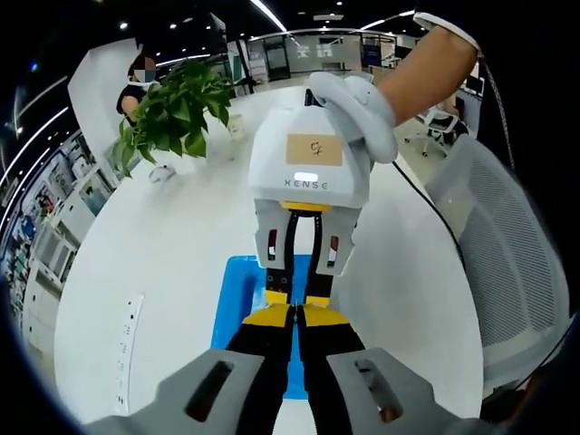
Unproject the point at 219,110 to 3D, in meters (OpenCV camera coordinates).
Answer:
(-0.192, -0.279, 0.409)

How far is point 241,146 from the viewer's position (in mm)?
587

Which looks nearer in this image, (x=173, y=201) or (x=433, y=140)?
(x=173, y=201)

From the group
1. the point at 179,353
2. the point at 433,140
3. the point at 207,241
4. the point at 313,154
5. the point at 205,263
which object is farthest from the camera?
the point at 433,140

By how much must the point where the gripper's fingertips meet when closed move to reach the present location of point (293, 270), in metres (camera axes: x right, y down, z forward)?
(-0.005, -0.012, 0.054)

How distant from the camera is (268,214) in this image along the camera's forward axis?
154 mm

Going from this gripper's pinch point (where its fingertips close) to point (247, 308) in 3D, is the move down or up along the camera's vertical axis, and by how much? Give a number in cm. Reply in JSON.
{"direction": "down", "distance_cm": 6.6}

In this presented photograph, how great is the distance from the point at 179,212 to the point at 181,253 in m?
0.132

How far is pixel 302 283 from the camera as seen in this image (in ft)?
0.835

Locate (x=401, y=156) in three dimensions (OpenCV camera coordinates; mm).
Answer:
(284, -166, 437)

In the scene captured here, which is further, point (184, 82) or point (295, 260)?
point (184, 82)

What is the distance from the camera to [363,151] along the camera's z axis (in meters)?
0.100

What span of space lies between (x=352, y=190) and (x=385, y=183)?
1.125 feet

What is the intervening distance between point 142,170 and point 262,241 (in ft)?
2.899

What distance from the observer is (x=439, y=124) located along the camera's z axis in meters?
1.387

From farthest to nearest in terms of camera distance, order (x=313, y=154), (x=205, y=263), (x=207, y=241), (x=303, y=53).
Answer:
(x=303, y=53), (x=207, y=241), (x=205, y=263), (x=313, y=154)

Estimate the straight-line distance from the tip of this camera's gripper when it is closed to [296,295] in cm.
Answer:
13.6

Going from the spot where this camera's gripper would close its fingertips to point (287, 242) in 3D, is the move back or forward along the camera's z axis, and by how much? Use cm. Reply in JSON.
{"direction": "forward", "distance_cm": 4.5}

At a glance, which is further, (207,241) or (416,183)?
(416,183)

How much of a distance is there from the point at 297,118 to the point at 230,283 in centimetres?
21.0

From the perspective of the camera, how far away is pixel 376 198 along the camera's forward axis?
1.152 feet

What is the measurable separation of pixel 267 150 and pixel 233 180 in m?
0.398

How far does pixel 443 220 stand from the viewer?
0.288 m

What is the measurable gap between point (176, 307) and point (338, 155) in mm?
322

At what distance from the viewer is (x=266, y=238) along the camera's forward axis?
0.520 ft

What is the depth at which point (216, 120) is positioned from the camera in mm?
913

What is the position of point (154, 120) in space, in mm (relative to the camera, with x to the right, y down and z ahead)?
(-330, -232, 317)
